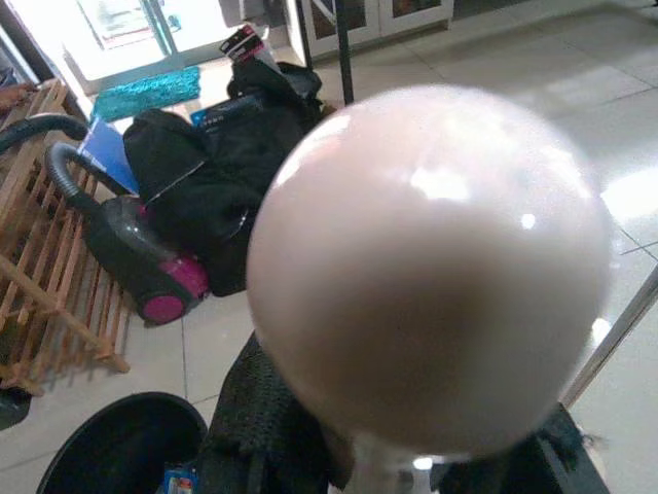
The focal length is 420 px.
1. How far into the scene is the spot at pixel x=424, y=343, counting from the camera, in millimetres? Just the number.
49
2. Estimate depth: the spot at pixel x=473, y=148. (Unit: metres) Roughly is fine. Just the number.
0.05
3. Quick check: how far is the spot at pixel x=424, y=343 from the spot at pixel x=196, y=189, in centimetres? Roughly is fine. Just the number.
88
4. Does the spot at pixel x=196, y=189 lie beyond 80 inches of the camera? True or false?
False.
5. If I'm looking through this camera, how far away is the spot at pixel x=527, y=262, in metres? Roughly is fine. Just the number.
0.05
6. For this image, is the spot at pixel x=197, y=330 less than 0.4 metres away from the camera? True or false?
False.
